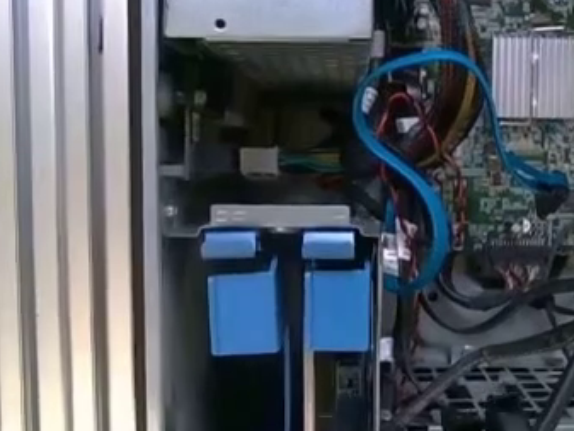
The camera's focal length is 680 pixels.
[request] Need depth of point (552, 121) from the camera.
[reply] approximately 33.8 cm
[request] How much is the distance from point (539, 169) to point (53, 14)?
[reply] approximately 26.9 cm
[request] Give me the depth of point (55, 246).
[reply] approximately 38.0 cm
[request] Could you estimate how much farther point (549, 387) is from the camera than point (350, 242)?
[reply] approximately 10.9 cm
